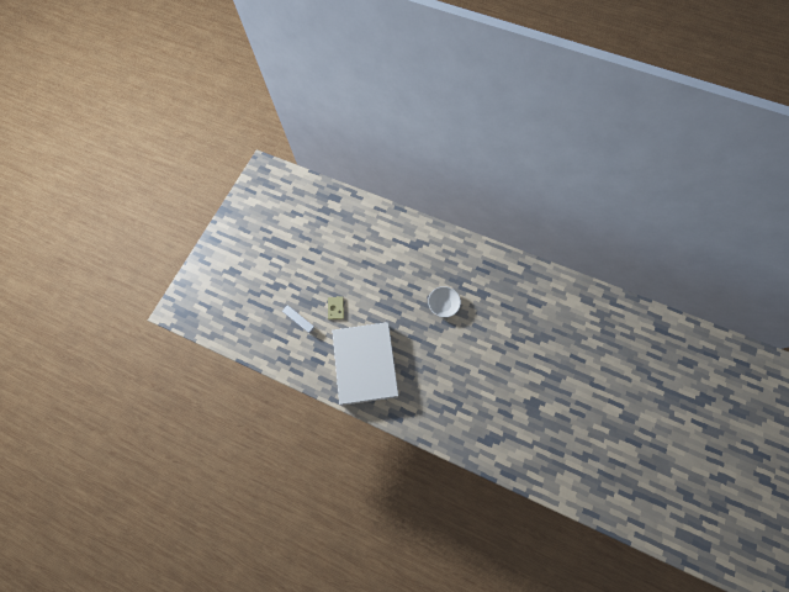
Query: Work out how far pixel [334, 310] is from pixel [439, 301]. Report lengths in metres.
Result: 0.283
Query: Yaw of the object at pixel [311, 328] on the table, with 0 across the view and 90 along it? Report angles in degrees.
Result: 38
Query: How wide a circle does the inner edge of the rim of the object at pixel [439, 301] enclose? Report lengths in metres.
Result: 0.081
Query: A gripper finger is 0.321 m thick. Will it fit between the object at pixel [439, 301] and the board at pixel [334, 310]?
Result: no
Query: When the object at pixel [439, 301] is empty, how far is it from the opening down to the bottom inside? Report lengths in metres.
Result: 0.022
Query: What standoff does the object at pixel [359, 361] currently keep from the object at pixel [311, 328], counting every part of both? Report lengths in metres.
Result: 0.053
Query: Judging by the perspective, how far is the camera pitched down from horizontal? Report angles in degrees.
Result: 72
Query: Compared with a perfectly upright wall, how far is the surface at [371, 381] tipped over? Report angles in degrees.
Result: 90
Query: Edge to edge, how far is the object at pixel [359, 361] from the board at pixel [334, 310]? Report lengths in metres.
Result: 0.036
